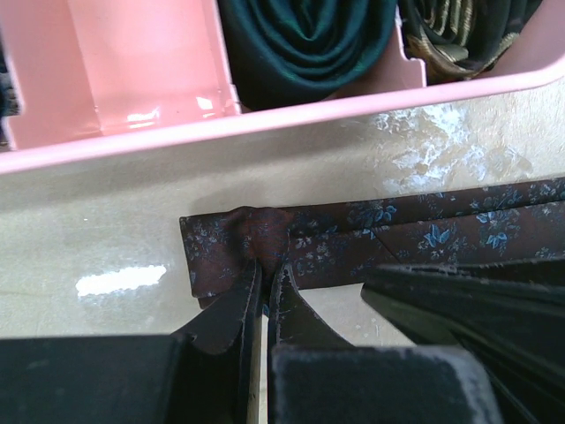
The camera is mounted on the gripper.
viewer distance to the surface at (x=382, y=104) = 9.9 cm
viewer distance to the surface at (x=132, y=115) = 16.1 cm
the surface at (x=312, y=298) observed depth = 19.5 cm
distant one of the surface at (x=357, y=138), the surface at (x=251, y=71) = the surface at (x=357, y=138)
